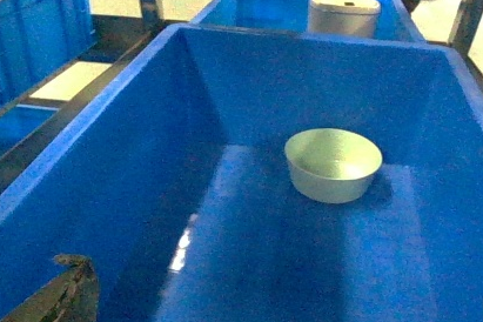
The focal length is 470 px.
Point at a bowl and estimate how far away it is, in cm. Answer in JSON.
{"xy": [333, 163], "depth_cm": 64.0}
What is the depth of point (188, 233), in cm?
53.1
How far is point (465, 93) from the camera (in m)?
0.467
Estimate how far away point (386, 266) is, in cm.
49.7
